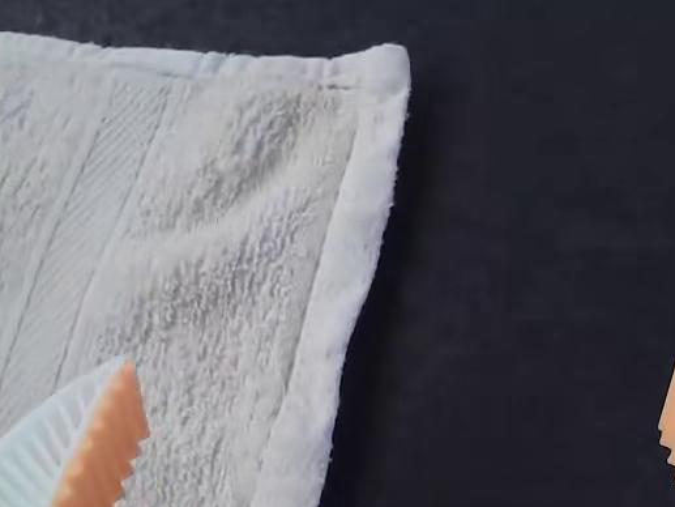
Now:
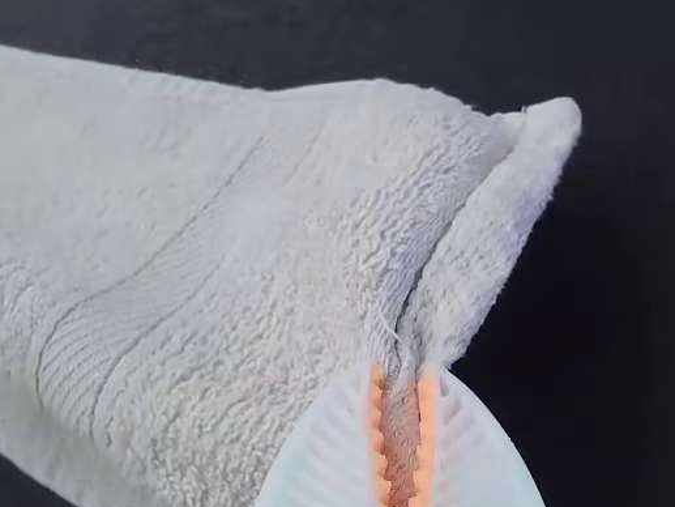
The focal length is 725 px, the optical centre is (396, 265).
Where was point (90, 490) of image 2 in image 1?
out of view
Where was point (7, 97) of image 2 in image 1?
out of view
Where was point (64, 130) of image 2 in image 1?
out of view
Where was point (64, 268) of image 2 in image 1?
out of view
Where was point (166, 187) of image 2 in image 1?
out of view
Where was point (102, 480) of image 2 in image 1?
out of view
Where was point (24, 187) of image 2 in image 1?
out of view
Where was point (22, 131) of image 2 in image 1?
out of view
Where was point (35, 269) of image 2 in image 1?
out of view
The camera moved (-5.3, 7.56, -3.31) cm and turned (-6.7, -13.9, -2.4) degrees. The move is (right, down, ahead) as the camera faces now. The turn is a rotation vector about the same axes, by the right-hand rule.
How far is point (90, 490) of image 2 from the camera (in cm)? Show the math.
In image 1: out of view, so can't triangulate
Depth by eye: about 17.3 cm
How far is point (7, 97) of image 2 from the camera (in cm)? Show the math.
In image 1: out of view, so can't triangulate
Depth by eye: about 24.2 cm
